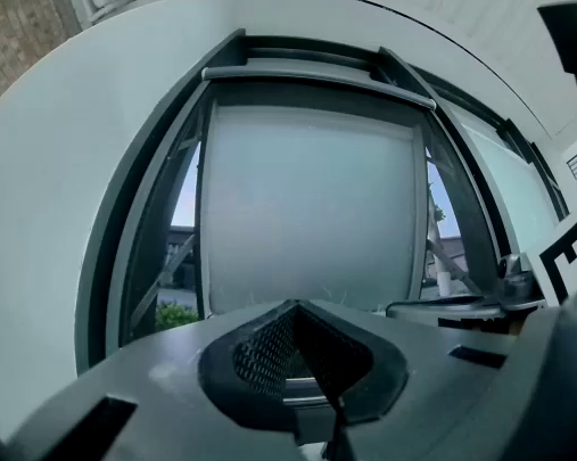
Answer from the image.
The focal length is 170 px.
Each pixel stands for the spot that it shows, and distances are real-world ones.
How long would a straight line from the spot at (257, 180) to the spot at (258, 203) be?
around 71 mm
Compute the norm of the vector from the spot at (377, 287) to the spot at (286, 228).
around 391 mm
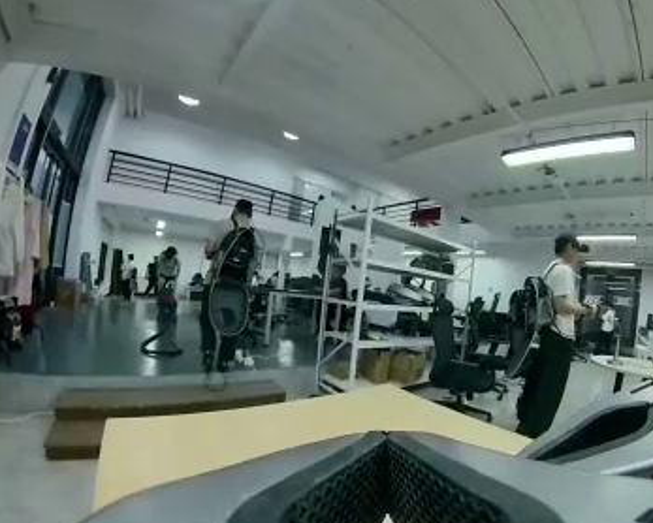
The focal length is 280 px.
How long would a straight line from the spot at (405, 416) to the spot at (260, 364) be?
around 2225 mm
Compute the norm of the vector from the spot at (360, 61) to the spot at (191, 369).
around 2850 mm
